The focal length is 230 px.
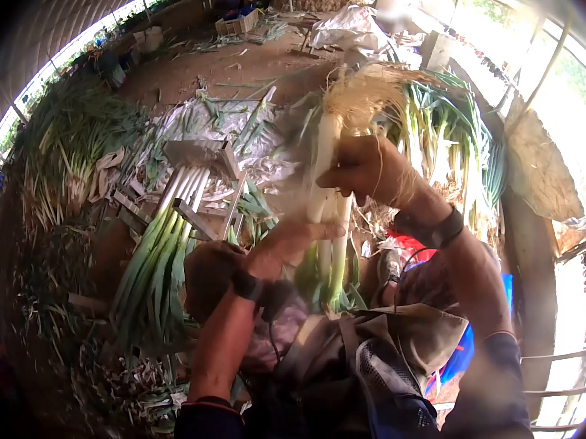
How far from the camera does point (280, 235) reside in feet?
1.04

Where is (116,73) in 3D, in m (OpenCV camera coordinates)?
(-2.101, -1.727, 1.588)

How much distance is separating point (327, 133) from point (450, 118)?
0.89 m

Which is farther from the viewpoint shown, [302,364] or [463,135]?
[463,135]

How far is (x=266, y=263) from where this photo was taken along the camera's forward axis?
0.33m

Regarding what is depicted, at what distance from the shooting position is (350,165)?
0.26 metres

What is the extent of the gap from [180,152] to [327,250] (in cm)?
71.0

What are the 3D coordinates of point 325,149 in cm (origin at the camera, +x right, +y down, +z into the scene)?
(3.7, -8.0, 24.5)

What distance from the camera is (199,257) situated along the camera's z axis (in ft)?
1.29

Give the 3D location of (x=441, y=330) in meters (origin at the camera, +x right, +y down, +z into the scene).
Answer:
(0.301, 0.227, 0.343)

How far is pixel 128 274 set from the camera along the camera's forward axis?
1.912ft

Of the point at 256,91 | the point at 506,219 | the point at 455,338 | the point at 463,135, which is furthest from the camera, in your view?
the point at 256,91

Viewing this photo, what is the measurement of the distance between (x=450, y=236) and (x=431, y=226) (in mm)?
28

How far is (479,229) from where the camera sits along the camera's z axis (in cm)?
71.9

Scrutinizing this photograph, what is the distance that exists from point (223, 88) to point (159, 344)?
168.9cm

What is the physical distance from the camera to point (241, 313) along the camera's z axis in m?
0.31

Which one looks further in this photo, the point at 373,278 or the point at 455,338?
the point at 373,278

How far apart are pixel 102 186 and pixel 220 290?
133.0cm

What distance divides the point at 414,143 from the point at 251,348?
2.830ft

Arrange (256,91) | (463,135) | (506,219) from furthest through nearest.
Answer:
(256,91)
(506,219)
(463,135)

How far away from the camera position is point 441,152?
0.70 meters

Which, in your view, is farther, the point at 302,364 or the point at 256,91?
the point at 256,91

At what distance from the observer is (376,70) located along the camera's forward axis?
0.674 ft
